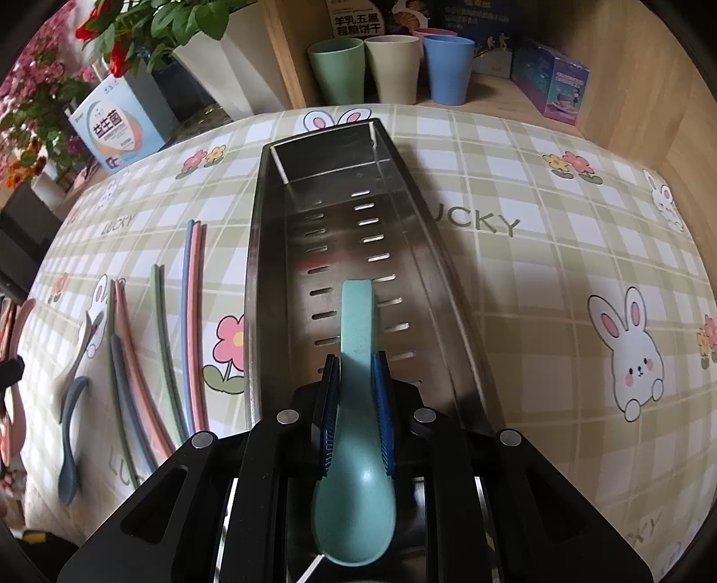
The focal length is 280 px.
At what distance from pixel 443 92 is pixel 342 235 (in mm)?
300

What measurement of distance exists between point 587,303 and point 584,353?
3.6cm

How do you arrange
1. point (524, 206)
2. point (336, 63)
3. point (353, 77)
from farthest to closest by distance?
point (353, 77)
point (336, 63)
point (524, 206)

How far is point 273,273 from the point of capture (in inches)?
6.06

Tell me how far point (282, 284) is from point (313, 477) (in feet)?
0.40

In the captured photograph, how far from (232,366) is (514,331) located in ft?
0.55

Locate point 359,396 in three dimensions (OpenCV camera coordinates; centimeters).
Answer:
(0.2, 4.1, 10.9)

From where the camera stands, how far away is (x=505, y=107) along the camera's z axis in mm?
303

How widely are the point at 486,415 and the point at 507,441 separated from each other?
0.02 metres

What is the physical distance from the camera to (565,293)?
0.470 feet

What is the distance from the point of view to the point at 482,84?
34.9 cm

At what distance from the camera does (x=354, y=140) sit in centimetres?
20.3

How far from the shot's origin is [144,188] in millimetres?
295

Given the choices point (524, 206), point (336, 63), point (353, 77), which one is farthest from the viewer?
point (353, 77)

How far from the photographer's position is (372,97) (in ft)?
1.06

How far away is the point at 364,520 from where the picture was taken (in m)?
0.09

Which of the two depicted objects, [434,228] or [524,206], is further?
[524,206]

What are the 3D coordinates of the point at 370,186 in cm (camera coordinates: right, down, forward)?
(1.3, -8.8, 20.7)

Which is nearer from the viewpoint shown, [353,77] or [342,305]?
[342,305]

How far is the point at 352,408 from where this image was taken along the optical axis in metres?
0.11

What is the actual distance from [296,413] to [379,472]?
0.165 feet

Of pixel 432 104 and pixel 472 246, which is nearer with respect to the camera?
pixel 472 246

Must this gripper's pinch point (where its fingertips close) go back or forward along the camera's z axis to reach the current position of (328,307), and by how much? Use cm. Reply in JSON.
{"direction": "forward", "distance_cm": 3.3}

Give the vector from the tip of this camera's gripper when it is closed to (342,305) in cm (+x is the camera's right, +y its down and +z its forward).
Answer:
(-0.7, -3.3, 0.4)

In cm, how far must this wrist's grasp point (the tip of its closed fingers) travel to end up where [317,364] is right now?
2.7

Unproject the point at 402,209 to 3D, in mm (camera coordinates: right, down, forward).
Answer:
(32, -59, 176)

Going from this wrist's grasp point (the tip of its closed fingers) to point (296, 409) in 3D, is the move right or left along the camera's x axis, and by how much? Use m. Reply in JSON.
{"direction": "left", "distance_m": 0.020}
